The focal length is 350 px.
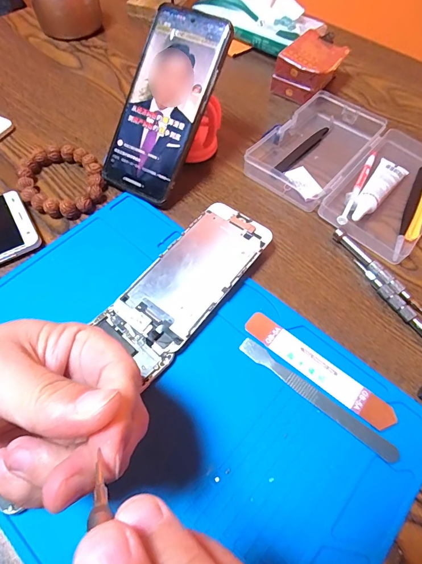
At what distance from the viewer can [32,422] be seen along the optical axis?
0.129 m

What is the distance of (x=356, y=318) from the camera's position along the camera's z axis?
0.919ft

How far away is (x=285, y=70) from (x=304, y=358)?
1.104ft

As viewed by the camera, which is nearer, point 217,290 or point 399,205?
point 217,290

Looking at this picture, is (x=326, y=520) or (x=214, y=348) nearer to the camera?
(x=326, y=520)

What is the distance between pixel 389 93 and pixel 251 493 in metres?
0.479

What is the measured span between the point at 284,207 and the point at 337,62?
0.709 feet

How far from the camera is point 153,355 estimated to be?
0.253 m

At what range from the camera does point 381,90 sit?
17.70 inches

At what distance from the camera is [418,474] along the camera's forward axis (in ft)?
0.723

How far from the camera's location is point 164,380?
0.815 feet

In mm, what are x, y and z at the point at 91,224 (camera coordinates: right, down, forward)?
(-109, -53, 320)

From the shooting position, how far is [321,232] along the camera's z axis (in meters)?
0.323

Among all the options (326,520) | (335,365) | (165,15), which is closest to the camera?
(326,520)

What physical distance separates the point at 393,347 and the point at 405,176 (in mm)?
186

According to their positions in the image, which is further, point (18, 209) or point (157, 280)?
point (18, 209)

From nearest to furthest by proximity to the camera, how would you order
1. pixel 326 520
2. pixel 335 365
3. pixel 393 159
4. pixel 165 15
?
pixel 326 520 < pixel 335 365 < pixel 165 15 < pixel 393 159

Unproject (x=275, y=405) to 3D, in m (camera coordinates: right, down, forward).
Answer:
(0.045, 0.085, 0.243)

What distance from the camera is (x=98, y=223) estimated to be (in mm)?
321

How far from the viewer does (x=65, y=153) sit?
1.164 feet

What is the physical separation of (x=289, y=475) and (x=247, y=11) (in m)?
0.561

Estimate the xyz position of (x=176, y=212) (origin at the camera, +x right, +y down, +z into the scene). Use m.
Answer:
(-0.033, -0.066, 0.335)

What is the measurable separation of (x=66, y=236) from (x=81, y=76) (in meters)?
0.262
